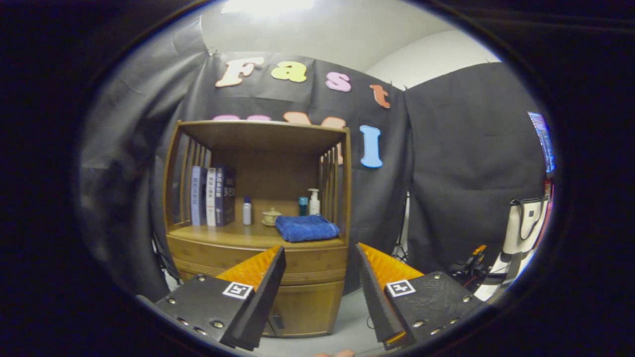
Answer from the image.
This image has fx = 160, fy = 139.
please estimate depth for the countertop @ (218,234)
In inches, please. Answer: 16.4 inches.
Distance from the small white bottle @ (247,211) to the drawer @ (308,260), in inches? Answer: 13.9 inches.
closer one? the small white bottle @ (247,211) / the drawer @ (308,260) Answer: The drawer.
